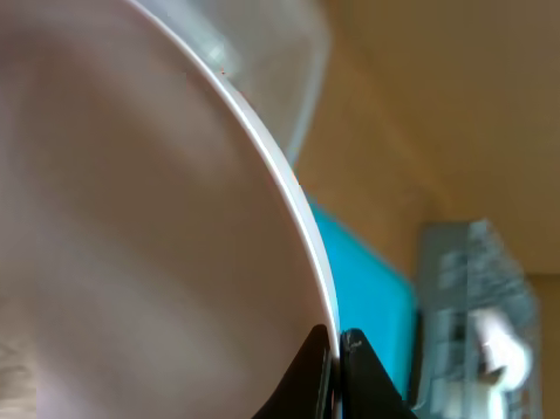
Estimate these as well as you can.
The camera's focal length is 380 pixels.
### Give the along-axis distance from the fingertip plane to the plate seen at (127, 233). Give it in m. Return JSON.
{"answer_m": 0.028}

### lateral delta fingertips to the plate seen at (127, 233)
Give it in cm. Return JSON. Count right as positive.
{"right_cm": -6.2}

